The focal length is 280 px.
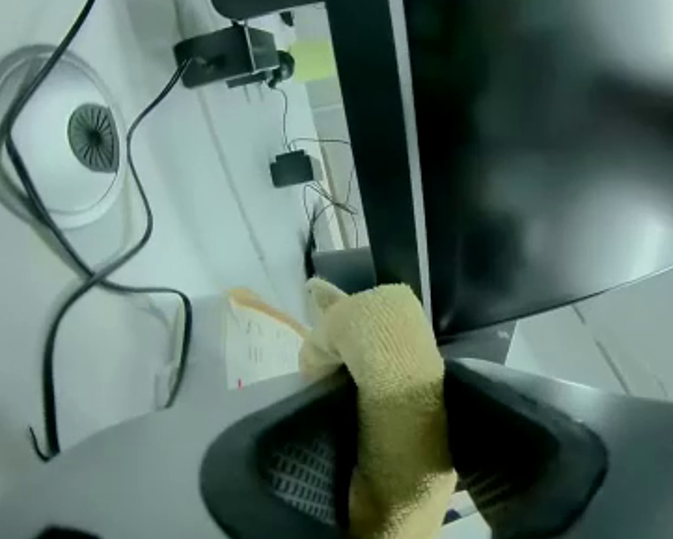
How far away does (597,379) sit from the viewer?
2435mm

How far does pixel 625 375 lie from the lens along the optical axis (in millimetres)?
2305

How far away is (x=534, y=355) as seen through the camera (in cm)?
292.6

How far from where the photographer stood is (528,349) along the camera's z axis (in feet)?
9.85

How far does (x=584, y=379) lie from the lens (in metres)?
2.51
